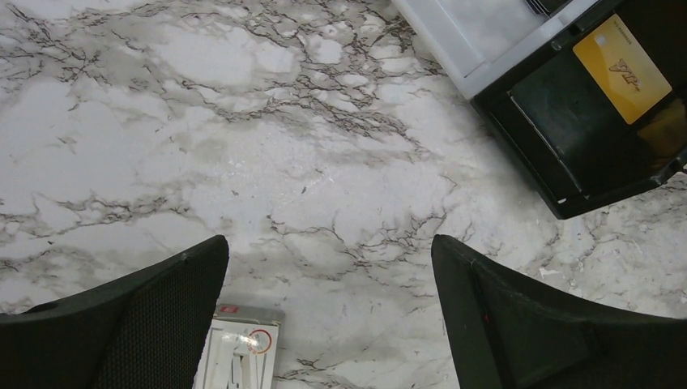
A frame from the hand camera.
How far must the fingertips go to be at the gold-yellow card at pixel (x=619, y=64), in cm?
32.4 centimetres
